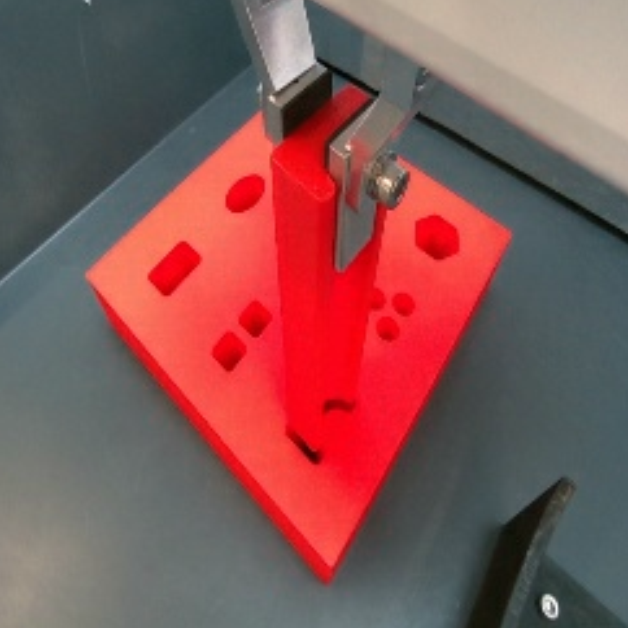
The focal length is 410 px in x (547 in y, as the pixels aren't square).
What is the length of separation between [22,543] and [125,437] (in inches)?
2.97

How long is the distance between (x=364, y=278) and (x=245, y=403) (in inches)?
4.42

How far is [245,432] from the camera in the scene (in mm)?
236

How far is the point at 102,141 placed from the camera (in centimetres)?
37.8

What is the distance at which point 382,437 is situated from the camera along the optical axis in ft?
0.778

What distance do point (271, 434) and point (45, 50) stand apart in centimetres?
30.4

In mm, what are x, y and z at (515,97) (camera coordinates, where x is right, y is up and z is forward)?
(34, 27, 68)

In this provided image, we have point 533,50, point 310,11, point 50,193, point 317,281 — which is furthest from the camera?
point 310,11

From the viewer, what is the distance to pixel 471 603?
0.245 metres

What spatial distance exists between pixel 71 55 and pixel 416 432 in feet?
1.204

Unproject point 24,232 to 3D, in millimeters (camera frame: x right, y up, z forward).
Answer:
(-256, 54, 346)

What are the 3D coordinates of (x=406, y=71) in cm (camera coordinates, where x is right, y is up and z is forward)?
(2.4, 4.7, 10.3)

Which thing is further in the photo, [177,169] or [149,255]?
[177,169]

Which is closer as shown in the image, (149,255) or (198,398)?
(198,398)

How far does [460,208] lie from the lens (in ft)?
1.042

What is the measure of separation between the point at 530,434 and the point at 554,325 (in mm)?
81

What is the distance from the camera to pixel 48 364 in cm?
30.7

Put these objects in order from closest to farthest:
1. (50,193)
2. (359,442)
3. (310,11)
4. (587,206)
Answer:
1. (359,442)
2. (50,193)
3. (587,206)
4. (310,11)

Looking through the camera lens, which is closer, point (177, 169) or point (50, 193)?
point (50, 193)

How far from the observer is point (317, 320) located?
0.157m

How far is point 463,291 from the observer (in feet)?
0.930

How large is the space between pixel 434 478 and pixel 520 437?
0.069 metres

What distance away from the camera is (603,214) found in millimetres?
375
